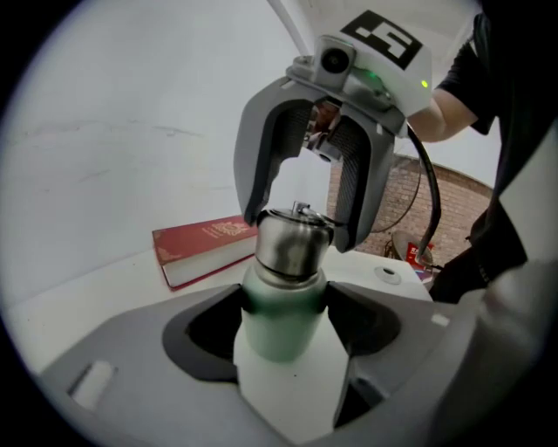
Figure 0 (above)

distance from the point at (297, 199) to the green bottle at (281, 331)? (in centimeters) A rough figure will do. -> 110 centimeters
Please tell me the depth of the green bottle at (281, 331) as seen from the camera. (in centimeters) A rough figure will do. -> 9 centimeters
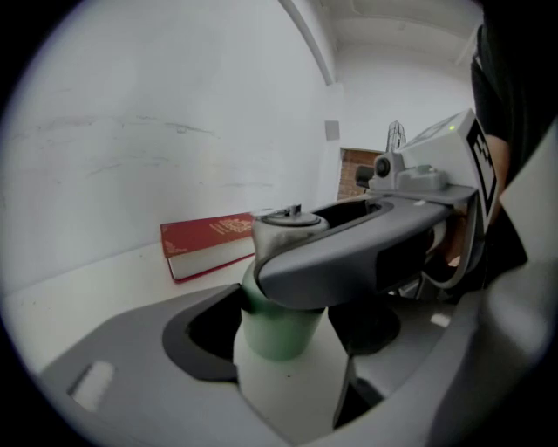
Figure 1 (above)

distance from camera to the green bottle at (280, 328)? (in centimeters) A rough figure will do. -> 7 centimeters
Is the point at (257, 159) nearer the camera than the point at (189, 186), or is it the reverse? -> The point at (189, 186)
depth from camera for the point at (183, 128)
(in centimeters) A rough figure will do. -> 24 centimeters
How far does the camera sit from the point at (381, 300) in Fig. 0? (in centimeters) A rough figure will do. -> 6 centimeters
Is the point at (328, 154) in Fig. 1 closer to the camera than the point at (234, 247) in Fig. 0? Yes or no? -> No
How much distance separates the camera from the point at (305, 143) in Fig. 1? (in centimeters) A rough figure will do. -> 87 centimeters
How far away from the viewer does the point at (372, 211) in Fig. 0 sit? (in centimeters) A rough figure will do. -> 8 centimeters
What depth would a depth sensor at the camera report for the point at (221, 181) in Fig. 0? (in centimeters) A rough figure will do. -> 41 centimeters
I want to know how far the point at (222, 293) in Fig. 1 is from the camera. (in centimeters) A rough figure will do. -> 7 centimeters
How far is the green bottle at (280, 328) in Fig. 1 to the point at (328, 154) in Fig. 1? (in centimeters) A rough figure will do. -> 164 centimeters
